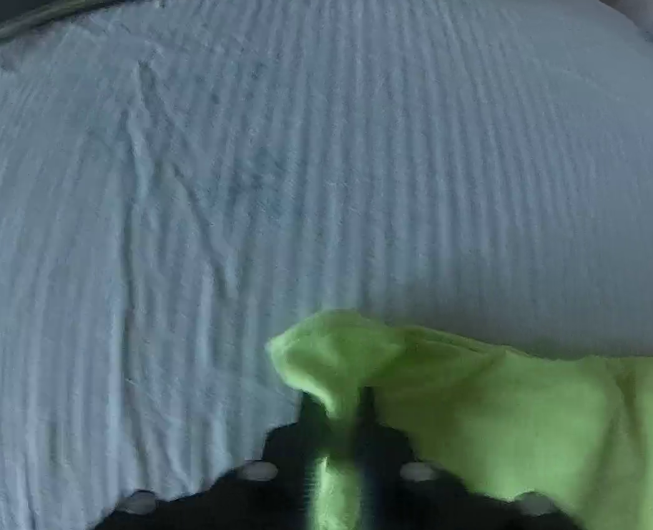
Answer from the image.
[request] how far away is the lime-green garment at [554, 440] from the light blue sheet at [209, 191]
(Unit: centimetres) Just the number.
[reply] 15
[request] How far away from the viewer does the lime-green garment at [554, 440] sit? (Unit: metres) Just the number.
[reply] 0.10
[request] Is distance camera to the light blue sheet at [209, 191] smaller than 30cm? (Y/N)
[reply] Y
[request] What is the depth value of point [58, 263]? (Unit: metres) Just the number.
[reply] 0.13
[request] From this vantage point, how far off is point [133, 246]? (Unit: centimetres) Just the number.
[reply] 13
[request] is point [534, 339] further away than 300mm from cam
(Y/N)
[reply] N
